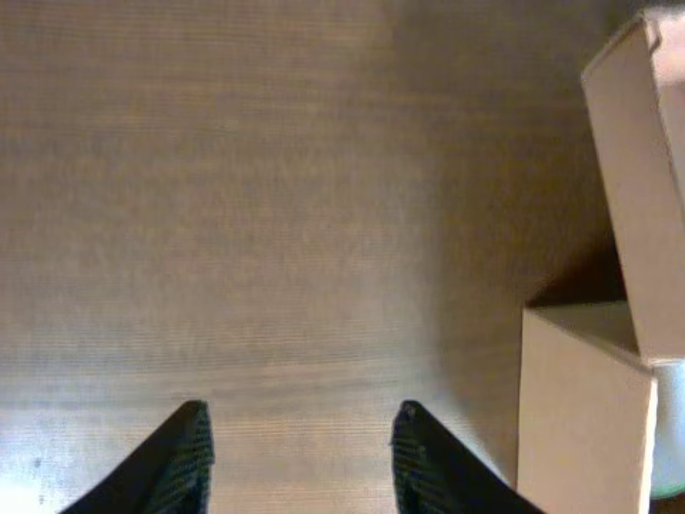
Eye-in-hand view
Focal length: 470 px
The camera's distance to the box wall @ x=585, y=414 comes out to 25 cm.
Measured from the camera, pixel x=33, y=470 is 28 cm away.
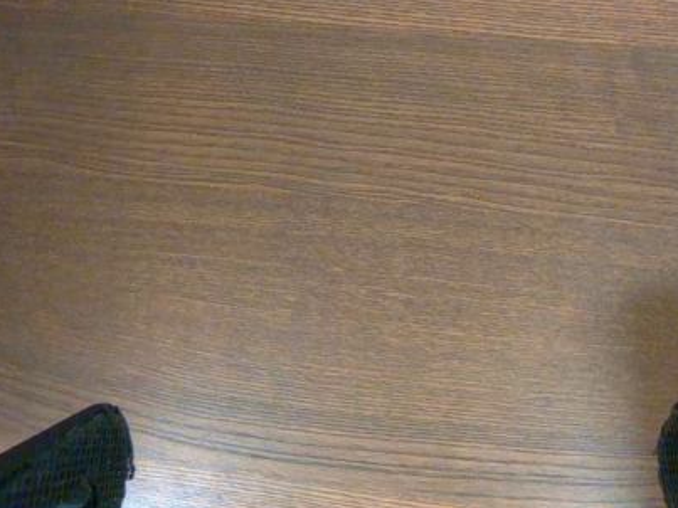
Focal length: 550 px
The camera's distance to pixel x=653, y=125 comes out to 30 cm.
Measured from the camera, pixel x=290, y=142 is 34 cm away.
